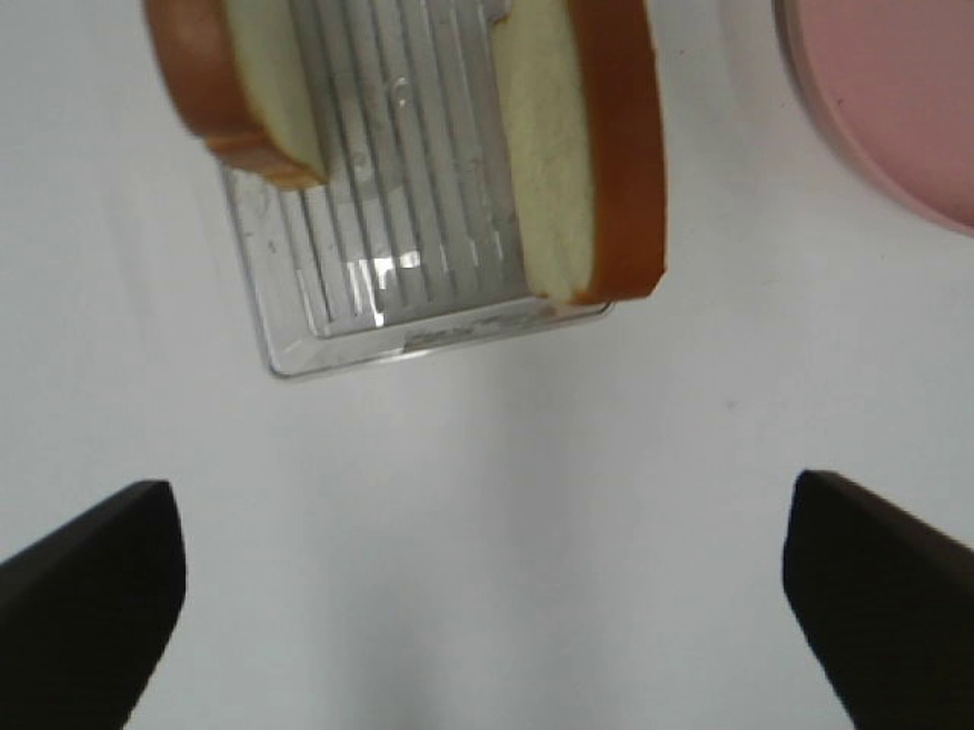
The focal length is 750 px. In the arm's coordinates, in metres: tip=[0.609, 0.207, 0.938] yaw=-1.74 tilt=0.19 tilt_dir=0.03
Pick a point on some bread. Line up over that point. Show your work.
Bread: at (229, 53)
Where the gripper would land: (492, 318)
Error right in the image ≈ -0.070 m
Error up in the image ≈ 0.087 m
Image right, in the arm's axes = (cos(yaw), sin(yaw)) = (cos(-1.74), sin(-1.74)) = (-0.168, -0.986)
Image up, in the arm's axes = (-sin(yaw), cos(yaw)) = (0.986, -0.168)
Move = error right · image right + error up · image up = -0.070 · (-0.168, -0.986) + 0.087 · (0.986, -0.168) = (0.098, 0.054) m
Goal = tip + move = (0.609, 0.207) + (0.098, 0.054) = (0.707, 0.261) m
Length of the move = √(0.098² + 0.054²) = 0.112 m
Lined up before moving (within 0.02 m)? 0.112 ≥ 0.02, so no
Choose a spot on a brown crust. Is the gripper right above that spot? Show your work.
Brown crust: at (190, 31)
Where the gripper would land: (492, 318)
Error right in the image ≈ -0.076 m
Error up in the image ≈ 0.090 m
Image right, in the arm's axes = (cos(yaw), sin(yaw)) = (cos(-1.74), sin(-1.74)) = (-0.168, -0.986)
Image up, in the arm's axes = (-sin(yaw), cos(yaw)) = (0.986, -0.168)
Move = error right · image right + error up · image up = -0.076 · (-0.168, -0.986) + 0.090 · (0.986, -0.168) = (0.102, 0.060) m
Goal = tip + move = (0.609, 0.207) + (0.102, 0.060) = (0.711, 0.267) m
Length of the move = √(0.102² + 0.060²) = 0.118 m
Lined up (within 0.02 m)? 0.118 ≥ 0.02, so no
